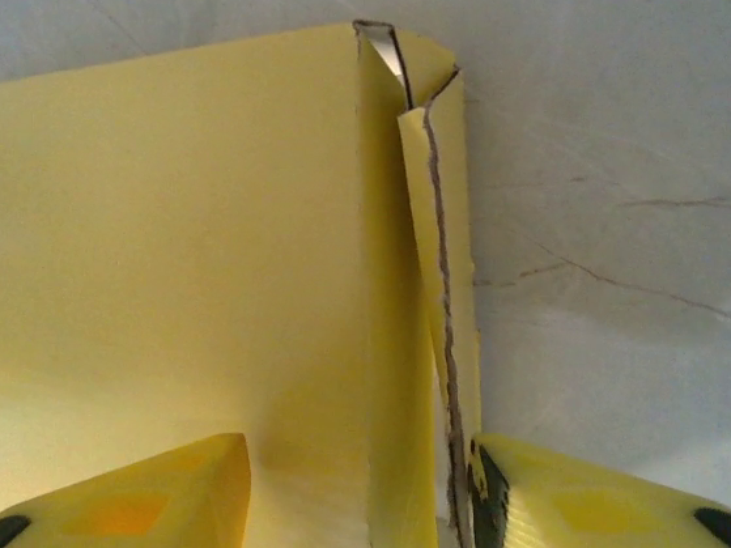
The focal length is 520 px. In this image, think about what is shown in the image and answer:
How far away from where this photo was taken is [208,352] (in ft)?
0.366

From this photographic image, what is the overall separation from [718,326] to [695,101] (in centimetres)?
4.1

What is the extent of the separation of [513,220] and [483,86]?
26mm

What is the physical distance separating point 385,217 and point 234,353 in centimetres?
4.4

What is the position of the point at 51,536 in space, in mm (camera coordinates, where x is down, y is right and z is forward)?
(31, -37, 59)

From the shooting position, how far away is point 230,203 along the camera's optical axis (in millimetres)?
100

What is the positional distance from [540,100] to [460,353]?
1.96 inches

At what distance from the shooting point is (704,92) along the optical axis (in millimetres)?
79

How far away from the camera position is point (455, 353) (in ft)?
0.329

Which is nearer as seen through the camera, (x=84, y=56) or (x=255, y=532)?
(x=255, y=532)

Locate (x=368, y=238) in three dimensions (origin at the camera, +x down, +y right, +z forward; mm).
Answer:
(-6, 0, 90)

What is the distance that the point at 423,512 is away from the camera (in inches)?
4.43

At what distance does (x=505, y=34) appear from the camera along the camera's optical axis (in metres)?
0.087

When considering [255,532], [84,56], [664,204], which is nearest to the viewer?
[664,204]

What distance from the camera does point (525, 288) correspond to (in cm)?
10.9

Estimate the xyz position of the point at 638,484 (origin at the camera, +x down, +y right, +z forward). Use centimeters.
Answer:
(2.9, 3.7, 7.1)

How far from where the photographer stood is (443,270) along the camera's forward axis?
9.4cm

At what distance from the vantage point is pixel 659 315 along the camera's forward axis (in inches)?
3.89

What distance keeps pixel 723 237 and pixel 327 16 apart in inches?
3.22

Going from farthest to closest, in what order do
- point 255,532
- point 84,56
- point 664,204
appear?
point 84,56 → point 255,532 → point 664,204

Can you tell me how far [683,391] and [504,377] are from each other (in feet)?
0.118

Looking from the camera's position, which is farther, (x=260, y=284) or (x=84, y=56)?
(x=84, y=56)

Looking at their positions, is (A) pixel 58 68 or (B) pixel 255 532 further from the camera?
(A) pixel 58 68
